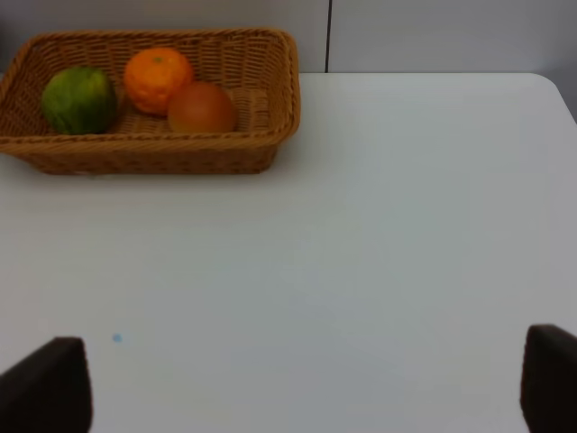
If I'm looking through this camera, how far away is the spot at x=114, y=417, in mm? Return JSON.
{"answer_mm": 376}

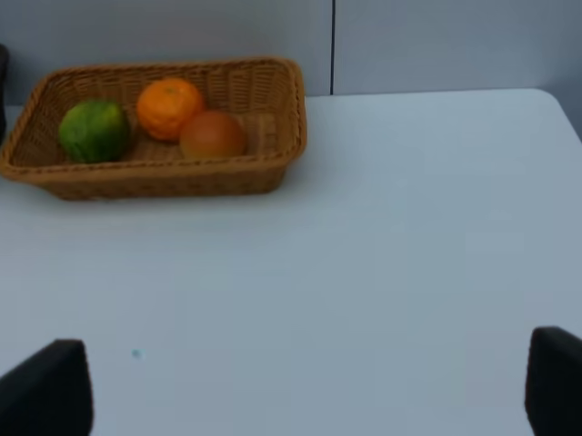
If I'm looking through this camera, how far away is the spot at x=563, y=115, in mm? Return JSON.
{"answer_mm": 637}

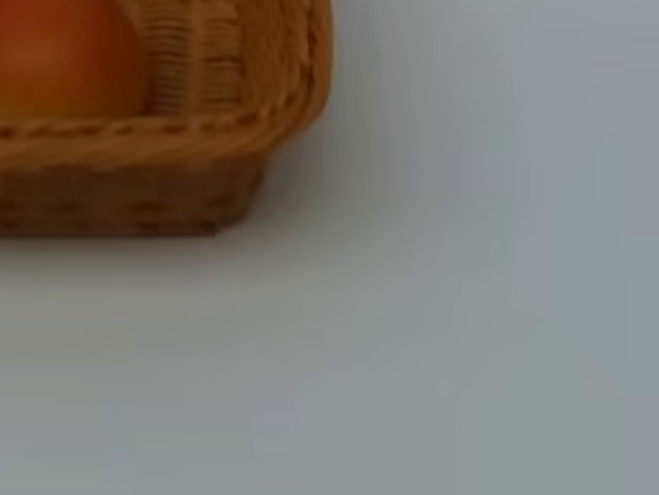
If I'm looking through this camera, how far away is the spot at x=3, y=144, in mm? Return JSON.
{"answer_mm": 476}

